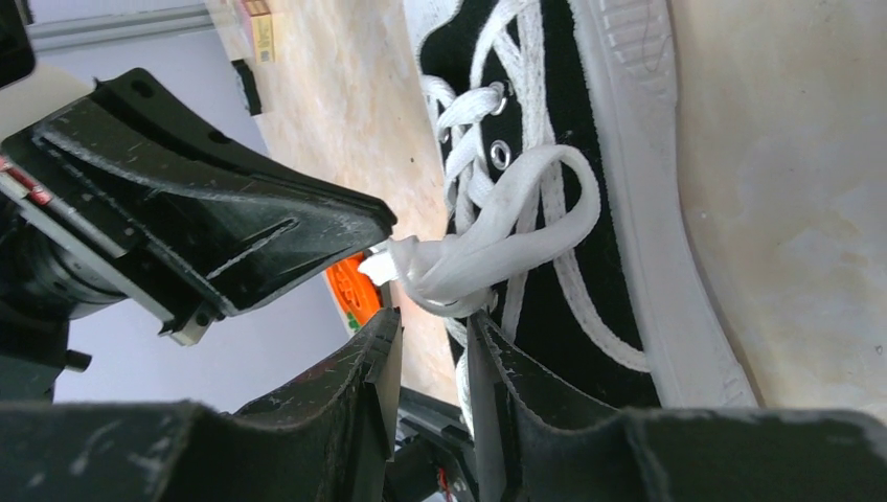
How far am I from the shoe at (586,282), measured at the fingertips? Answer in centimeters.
5.3 centimeters
